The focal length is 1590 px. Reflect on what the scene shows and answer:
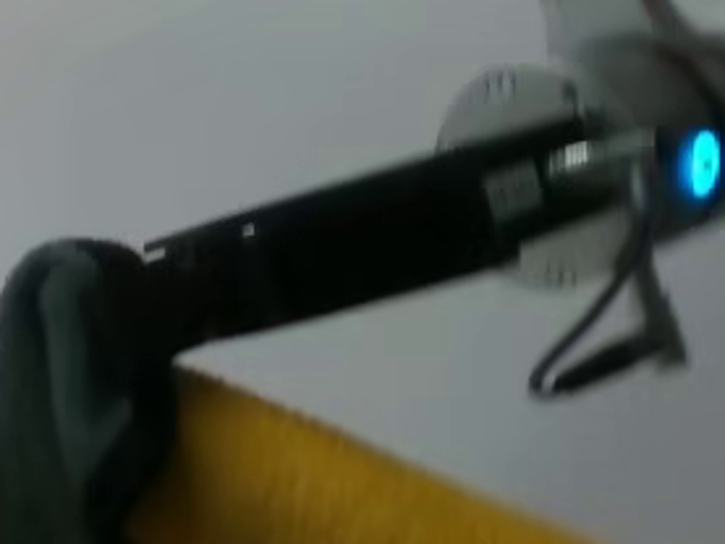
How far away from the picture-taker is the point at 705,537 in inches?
32.98

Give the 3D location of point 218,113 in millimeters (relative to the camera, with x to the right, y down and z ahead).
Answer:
(-85, -94, 943)

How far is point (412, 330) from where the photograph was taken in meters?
0.901

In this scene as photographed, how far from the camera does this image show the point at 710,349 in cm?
83.5

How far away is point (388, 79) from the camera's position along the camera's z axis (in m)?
0.898

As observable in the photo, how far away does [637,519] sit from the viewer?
33.58 inches

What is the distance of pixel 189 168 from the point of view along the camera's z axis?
95.3 centimetres

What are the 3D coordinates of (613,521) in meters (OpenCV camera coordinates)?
(0.132, 0.133, 0.858)

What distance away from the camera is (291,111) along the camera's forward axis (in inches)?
36.36

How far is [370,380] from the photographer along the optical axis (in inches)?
35.91

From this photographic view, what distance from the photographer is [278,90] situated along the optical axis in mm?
926
